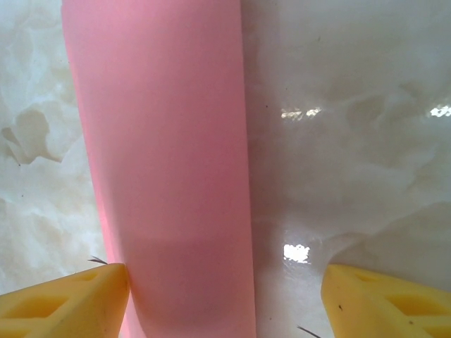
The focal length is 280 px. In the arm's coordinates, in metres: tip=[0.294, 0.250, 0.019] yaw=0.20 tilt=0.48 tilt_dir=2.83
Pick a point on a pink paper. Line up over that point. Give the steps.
Pink paper: pixel (157, 63)
Where the gripper would land: (227, 276)
Offset right in the picture ≈ -0.018 m
Offset up in the picture ≈ 0.068 m
Picture right, in the arm's axes = (cos(yaw), sin(yaw)) = (cos(0.20), sin(0.20)) = (0.980, 0.199)
Picture up, in the arm's axes = (-sin(yaw), cos(yaw)) = (-0.199, 0.980)
Move = offset right × picture right + offset up × picture up = -0.018 × (0.980, 0.199) + 0.068 × (-0.199, 0.980) = (-0.031, 0.063) m
Target = tip + move = (0.294, 0.250) + (-0.031, 0.063) = (0.263, 0.313) m
Length of the move = √((-0.031)² + 0.063²) = 0.070 m
Lined up to begin with (within 0.02 m)? 0.070 ≥ 0.02, so no
